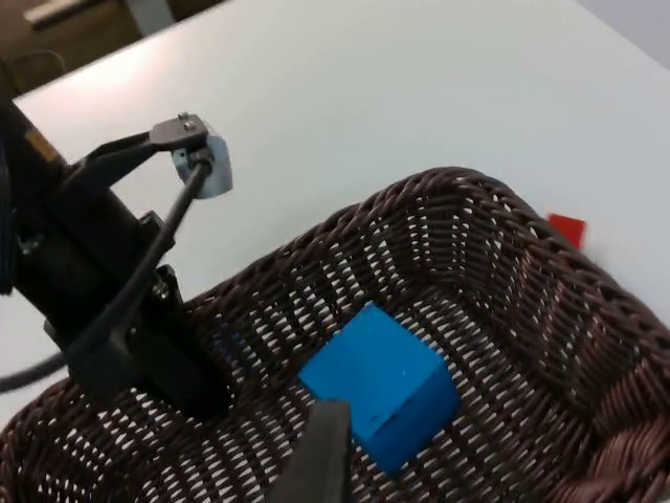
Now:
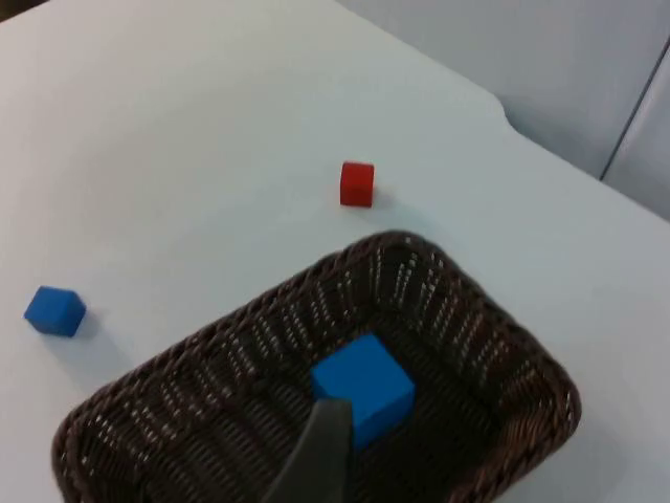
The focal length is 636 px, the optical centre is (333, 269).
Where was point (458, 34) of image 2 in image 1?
out of view
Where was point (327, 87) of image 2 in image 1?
[540, 106]
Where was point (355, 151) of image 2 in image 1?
[561, 193]
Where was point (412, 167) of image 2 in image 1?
[632, 224]
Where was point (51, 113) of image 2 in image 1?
[240, 111]
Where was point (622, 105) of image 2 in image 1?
out of view
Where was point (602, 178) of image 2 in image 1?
out of view
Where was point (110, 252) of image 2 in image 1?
hidden
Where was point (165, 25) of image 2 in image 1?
[369, 16]
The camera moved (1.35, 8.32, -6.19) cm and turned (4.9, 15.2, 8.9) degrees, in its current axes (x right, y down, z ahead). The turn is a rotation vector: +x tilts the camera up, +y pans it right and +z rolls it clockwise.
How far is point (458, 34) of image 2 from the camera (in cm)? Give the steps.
In image 1: out of view, so can't triangulate
Depth ~ 65.8 cm
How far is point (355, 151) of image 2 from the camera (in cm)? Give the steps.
In image 1: (561, 193)
Lens distortion: small
With the camera's turn undone = (561, 193) rotated by (-4.9, -15.2, -8.9) degrees = (374, 231)
Disparity in y = 231 - 151 = 80 px
Pixels from centre = 231 - 269 = -38 px
Depth = (focal length * move down - pixels from centre * move ahead) / disparity = (636 * 8.32 - (-38) * (-6.19)) / 80 = (5291.52 - 235.22) / 80 = 5056.3 / 80 = 63.2 cm
